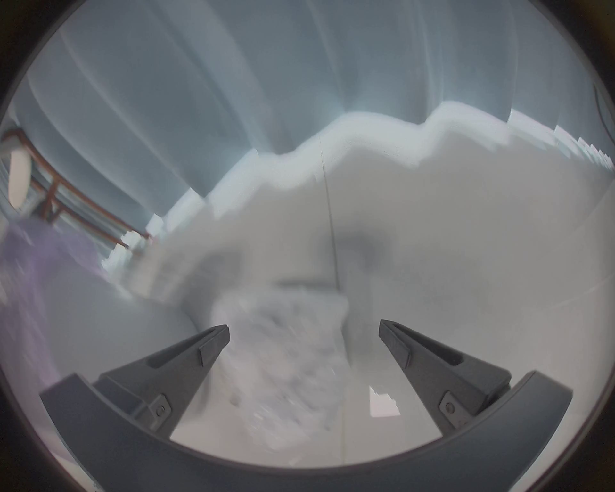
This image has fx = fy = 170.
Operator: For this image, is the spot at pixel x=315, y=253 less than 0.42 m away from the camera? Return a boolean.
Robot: True
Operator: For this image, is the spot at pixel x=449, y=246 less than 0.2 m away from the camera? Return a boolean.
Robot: True
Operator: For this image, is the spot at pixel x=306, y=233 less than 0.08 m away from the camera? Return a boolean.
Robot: False
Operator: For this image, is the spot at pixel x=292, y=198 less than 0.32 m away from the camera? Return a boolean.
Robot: True
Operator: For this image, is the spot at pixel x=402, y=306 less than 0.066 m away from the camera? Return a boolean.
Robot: False
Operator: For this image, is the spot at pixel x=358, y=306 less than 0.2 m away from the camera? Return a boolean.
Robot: True
